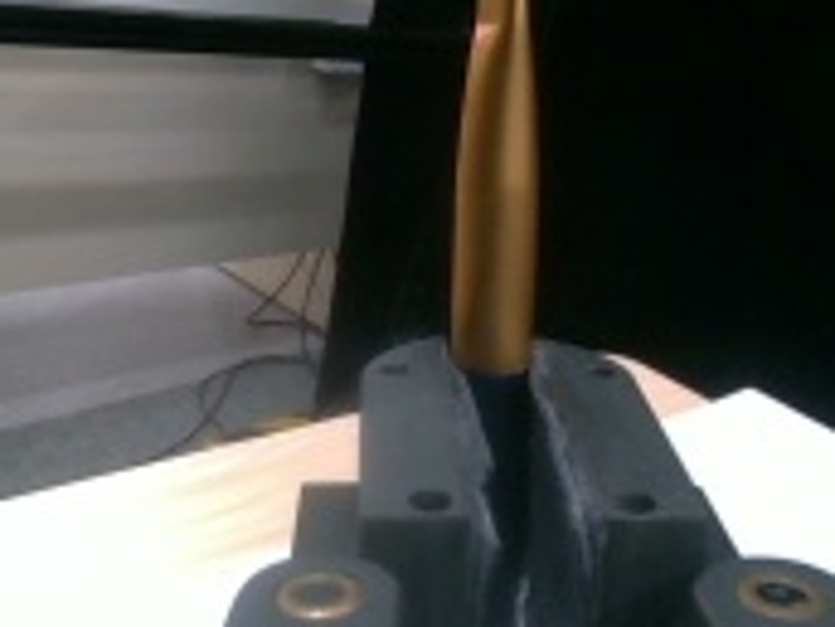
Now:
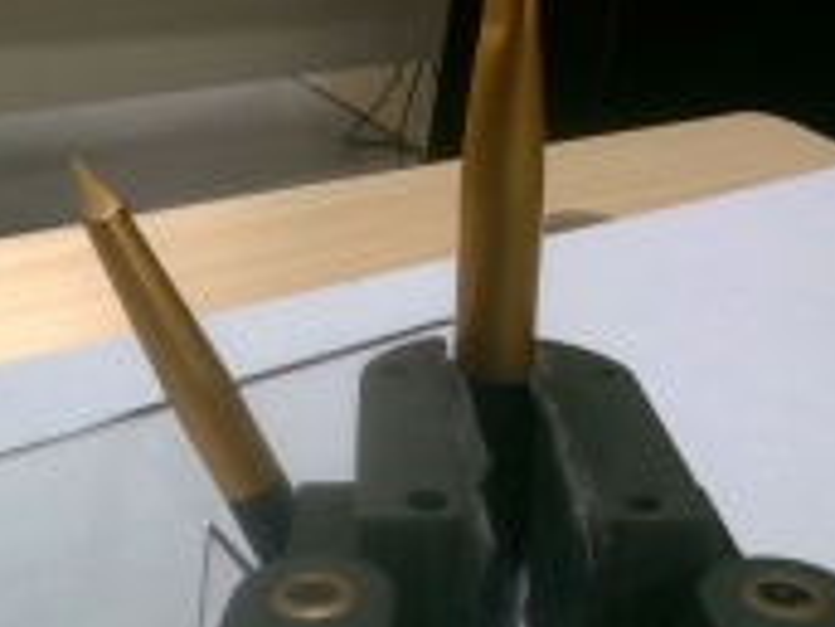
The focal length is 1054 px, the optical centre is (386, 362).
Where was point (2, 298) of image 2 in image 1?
out of view
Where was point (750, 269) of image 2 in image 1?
hidden
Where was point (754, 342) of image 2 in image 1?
hidden
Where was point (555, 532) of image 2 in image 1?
on the gripper
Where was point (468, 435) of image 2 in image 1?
on the gripper
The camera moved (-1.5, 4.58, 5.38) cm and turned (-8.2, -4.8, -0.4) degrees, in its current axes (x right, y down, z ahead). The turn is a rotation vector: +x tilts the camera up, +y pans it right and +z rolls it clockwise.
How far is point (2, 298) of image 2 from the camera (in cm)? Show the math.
In image 1: out of view, so can't triangulate
Depth ~ 34.2 cm
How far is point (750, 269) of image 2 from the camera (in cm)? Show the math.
In image 1: hidden, so can't triangulate
Depth ~ 40.7 cm
